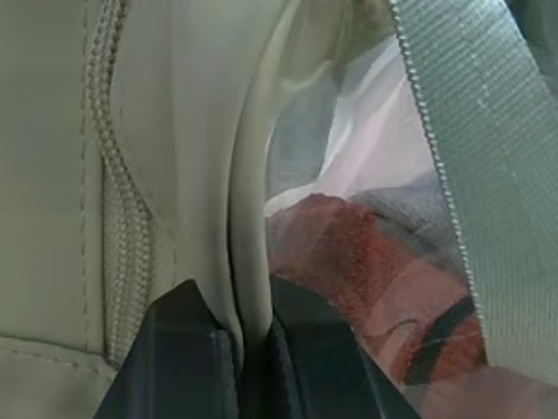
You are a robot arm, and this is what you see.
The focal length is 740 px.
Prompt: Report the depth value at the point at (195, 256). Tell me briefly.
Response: Its depth is about 8.3 cm.

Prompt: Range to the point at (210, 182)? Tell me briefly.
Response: Estimated at 7.8 cm.

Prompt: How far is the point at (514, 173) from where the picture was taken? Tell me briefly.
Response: I'd estimate 10.9 cm.

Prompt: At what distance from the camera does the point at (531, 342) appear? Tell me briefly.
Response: 12.1 cm or so.

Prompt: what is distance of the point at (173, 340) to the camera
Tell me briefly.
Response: I'd say 7.6 cm.

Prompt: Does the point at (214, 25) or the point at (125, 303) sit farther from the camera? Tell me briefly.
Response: I'd go with the point at (125, 303).

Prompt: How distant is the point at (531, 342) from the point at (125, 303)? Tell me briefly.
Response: My estimate is 6.5 cm.

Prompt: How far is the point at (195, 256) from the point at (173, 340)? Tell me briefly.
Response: I'd say 1.1 cm.

